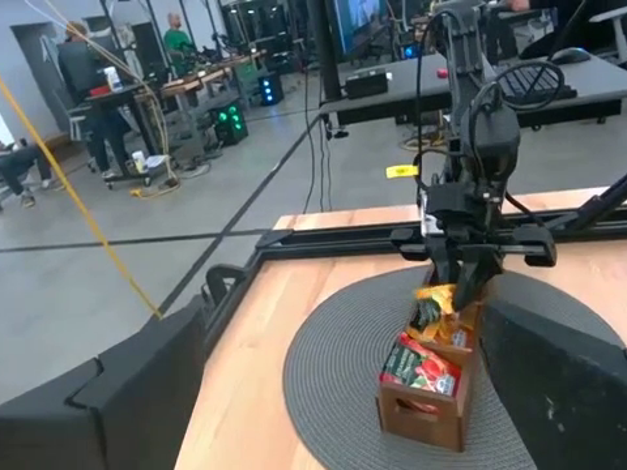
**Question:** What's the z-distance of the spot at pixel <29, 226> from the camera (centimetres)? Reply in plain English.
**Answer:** From the viewpoint of this photo, the spot at pixel <29, 226> is 414.7 cm away.

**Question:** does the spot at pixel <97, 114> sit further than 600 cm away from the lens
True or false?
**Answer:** False.

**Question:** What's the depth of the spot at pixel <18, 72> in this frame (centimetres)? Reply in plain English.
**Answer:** In this image, the depth of the spot at pixel <18, 72> is roughly 485.0 cm.

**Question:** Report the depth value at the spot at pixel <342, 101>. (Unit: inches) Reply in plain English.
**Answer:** The spot at pixel <342, 101> sits 47.8 in from the camera.

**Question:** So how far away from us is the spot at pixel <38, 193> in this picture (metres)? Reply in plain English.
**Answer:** In this image, the depth of the spot at pixel <38, 193> is roughly 5.144 m.

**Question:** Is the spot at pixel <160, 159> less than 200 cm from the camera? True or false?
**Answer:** False.

